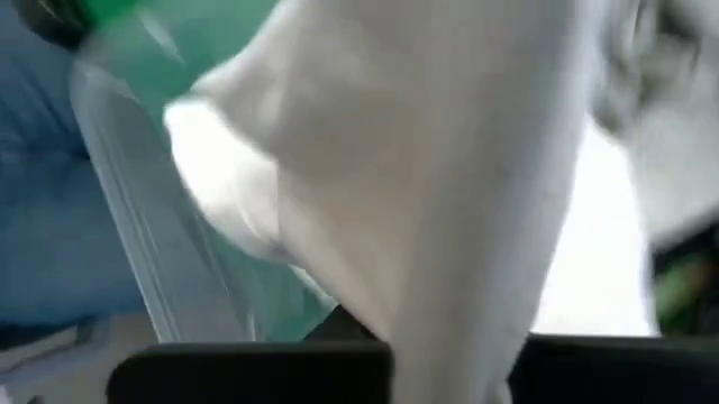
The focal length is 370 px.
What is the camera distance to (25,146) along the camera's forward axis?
659mm

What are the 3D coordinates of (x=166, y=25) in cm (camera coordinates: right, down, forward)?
(-18.3, -16.8, 33.9)

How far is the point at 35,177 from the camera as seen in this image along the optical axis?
639mm

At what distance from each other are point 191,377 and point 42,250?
72.9cm

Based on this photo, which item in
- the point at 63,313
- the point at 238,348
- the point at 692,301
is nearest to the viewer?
the point at 238,348

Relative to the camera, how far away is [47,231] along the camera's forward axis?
23.09 inches

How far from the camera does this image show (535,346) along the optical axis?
0.04m

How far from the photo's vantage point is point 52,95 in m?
0.65

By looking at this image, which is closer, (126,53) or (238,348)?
(238,348)

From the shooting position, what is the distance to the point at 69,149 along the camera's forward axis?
2.174 ft

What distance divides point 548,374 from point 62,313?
740mm

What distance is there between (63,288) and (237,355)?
69.7cm

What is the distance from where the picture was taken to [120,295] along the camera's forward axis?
55.4 centimetres

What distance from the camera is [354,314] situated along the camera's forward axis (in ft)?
0.22

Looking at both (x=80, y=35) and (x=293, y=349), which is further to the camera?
(x=80, y=35)

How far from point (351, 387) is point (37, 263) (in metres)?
0.74

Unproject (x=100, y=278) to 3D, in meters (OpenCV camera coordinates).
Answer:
(-0.402, 0.116, 0.555)

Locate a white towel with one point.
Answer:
(427, 168)
